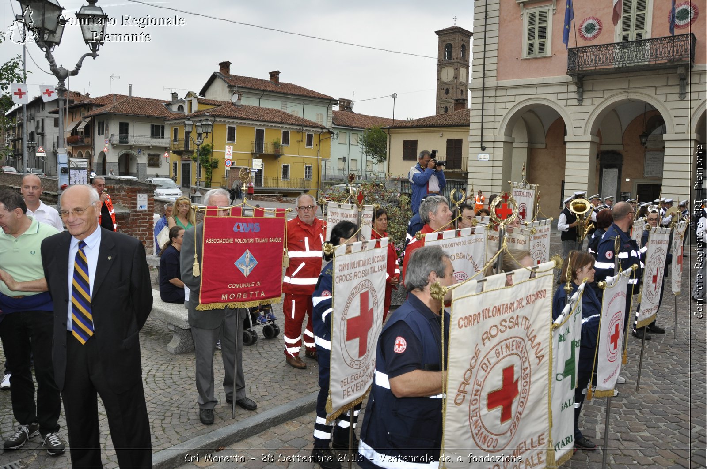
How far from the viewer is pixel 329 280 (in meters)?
4.36

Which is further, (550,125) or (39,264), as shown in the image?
(550,125)

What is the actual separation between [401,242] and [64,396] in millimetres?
7515

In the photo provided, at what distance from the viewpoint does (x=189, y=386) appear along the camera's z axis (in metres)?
5.80

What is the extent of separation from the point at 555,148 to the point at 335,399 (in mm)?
26728

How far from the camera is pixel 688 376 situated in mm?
6781

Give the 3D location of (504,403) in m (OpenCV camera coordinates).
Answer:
(0.83, 0.93, 2.96)

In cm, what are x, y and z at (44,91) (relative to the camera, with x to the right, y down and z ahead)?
(-1346, -622, 2356)

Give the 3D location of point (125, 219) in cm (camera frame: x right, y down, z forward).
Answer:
(-567, -36, 1347)

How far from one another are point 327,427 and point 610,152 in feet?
86.8

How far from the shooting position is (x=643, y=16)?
21.9m

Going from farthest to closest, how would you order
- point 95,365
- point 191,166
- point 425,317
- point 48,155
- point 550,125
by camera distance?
point 48,155 > point 191,166 > point 550,125 > point 95,365 > point 425,317

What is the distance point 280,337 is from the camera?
307 inches

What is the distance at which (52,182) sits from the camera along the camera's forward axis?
24.5m

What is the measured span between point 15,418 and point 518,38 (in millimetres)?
24731

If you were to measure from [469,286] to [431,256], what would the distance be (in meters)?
0.40

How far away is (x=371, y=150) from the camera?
204 ft

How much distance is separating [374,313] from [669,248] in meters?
8.25

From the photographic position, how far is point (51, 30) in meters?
7.98

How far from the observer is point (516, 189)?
38.7 ft

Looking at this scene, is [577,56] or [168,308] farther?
[577,56]

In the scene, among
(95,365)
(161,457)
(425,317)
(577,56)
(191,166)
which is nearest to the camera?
(425,317)

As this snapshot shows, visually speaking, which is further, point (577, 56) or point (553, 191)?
point (553, 191)
